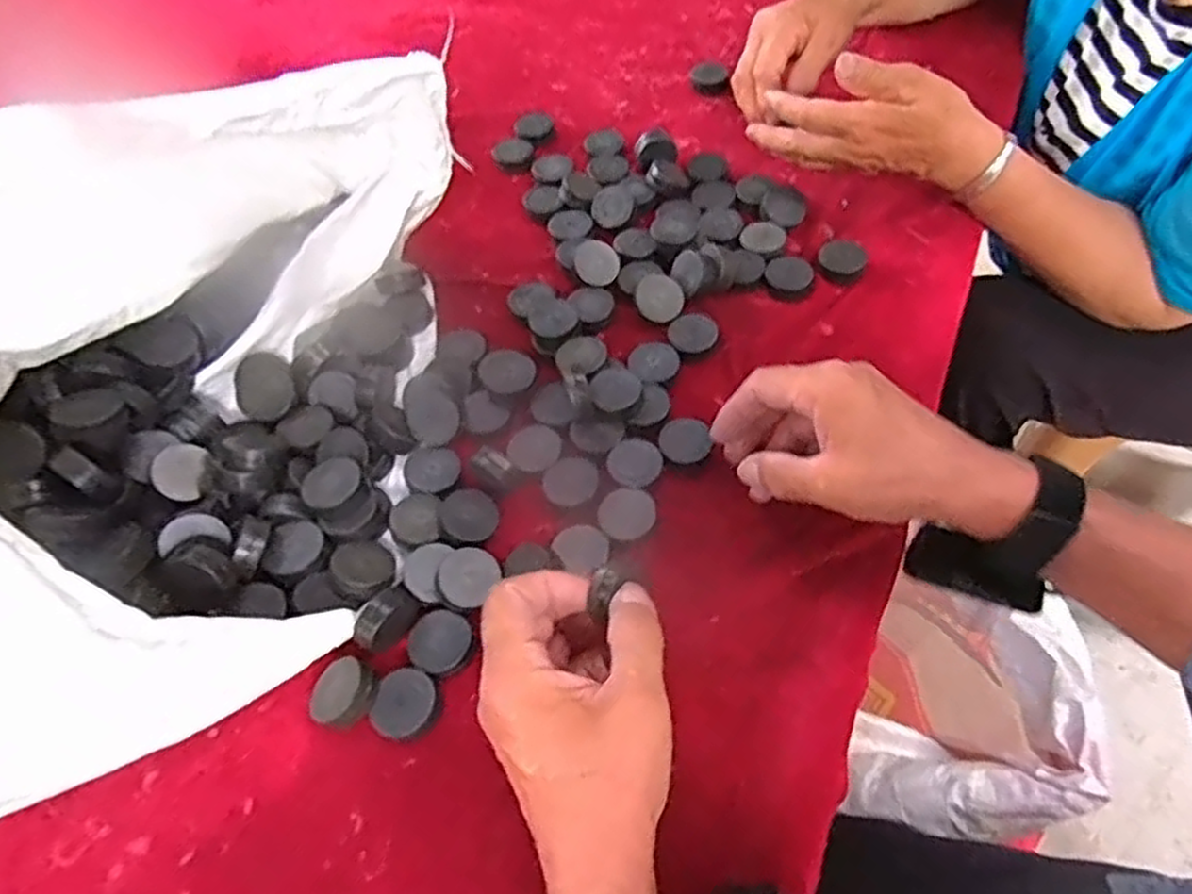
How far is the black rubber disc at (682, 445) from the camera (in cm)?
45.2
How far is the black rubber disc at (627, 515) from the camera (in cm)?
42.0
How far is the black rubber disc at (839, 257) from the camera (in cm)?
53.5
